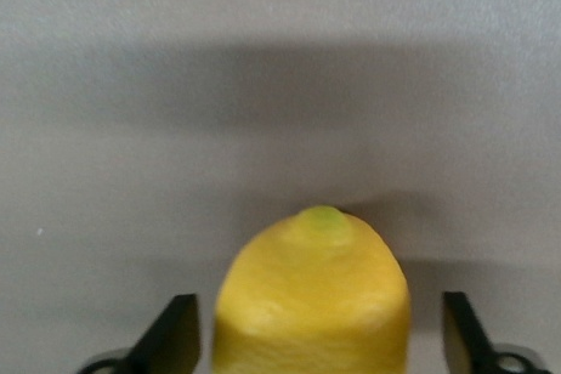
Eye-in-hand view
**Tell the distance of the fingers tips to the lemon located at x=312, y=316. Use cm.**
4.2

